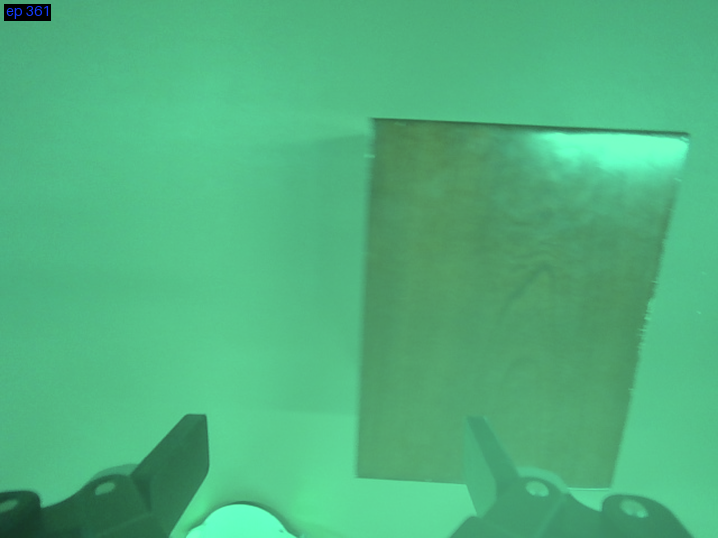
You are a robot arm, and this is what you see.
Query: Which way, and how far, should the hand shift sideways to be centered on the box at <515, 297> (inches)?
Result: right: 5.7
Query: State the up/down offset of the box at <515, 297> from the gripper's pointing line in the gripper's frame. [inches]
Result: up: 0.9
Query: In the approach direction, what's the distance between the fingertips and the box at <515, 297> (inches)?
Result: 8.8
